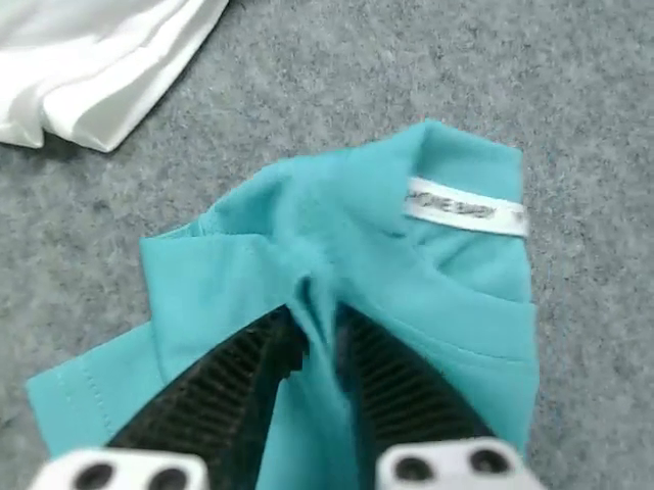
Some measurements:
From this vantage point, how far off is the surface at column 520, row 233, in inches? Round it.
6 inches

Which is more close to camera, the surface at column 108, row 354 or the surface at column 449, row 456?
The surface at column 449, row 456

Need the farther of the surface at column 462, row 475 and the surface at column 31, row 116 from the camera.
The surface at column 31, row 116

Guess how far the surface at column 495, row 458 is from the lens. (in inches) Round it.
3 inches

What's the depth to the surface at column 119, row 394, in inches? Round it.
5 inches

